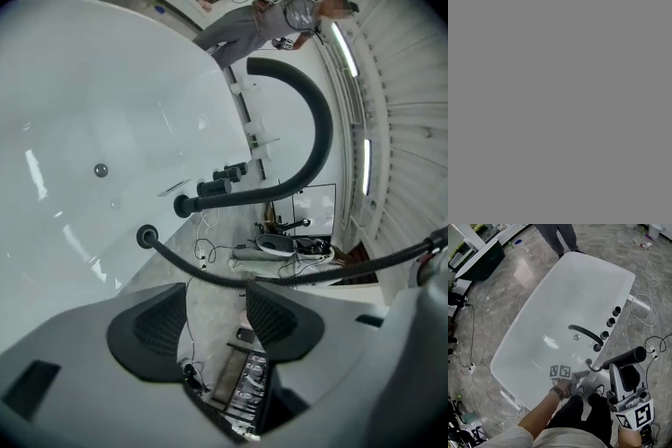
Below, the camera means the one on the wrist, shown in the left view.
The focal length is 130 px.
Given the point at <103, 289> and the point at <309, 116>, return the one closer to the camera. The point at <103, 289>.
Estimate how far from the lens the point at <252, 230> is. Around 268 centimetres.
How far from the camera would you say the point at <183, 338> is? Around 93 centimetres.
Quick one: the point at <259, 218> or the point at <168, 206>, which is farther out from the camera? The point at <259, 218>.
What is the depth value of the point at <317, 204>? Around 246 centimetres.
